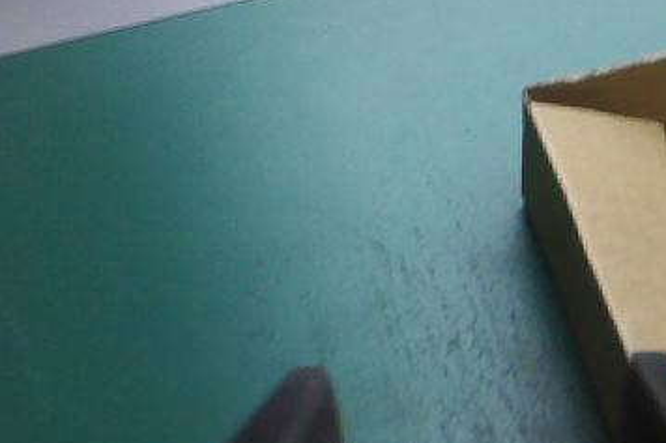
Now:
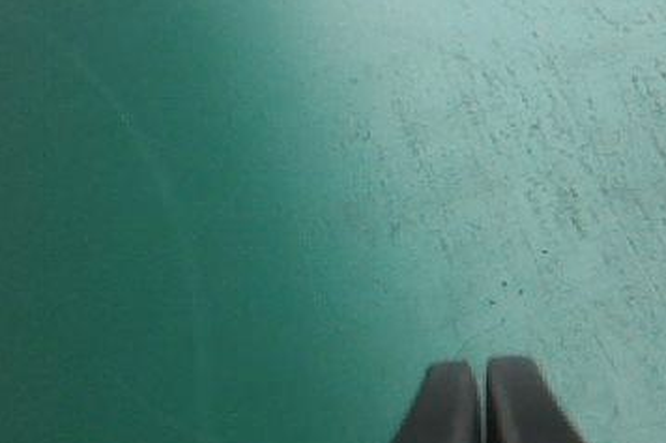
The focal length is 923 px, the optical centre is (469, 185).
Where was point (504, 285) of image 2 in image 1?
out of view
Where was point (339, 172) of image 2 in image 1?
[238, 381]
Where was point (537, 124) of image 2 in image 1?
[456, 338]
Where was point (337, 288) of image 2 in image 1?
out of view
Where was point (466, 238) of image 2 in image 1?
out of view
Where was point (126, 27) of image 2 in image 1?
[4, 165]
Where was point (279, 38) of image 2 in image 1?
[180, 198]
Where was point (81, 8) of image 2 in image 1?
out of view
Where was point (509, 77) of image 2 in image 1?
[429, 277]
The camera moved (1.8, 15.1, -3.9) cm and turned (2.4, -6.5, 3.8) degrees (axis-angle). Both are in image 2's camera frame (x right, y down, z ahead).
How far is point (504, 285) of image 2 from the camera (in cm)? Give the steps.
In image 1: out of view, so can't triangulate
Depth by eye ≈ 51.4 cm
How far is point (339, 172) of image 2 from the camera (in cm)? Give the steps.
In image 1: (238, 381)
Lens distortion: small
Corrected for the turn = (238, 381) rotated by (-2.4, 6.5, -3.8) degrees = (359, 429)
Disparity in y = 429 − 172 = 257 px
Pixels from centre = 429 − 185 = 244 px
Depth = (focal length × move down − pixels from centre × move ahead) ÷ disparity = (923 × 15.1 − 244 × (-3.9)) ÷ 257 = (13937.3 − (-951.6)) ÷ 257 = 14888.9 ÷ 257 = 57.9 cm
